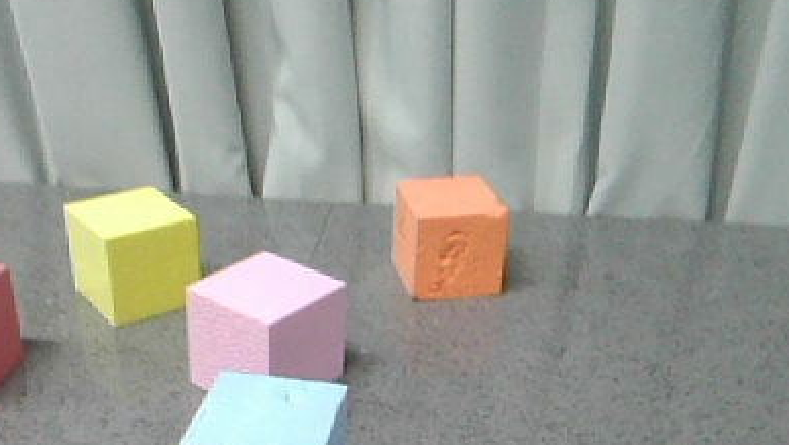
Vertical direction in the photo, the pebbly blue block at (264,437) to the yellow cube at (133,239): up.
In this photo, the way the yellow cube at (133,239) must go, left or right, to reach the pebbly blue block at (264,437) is right.
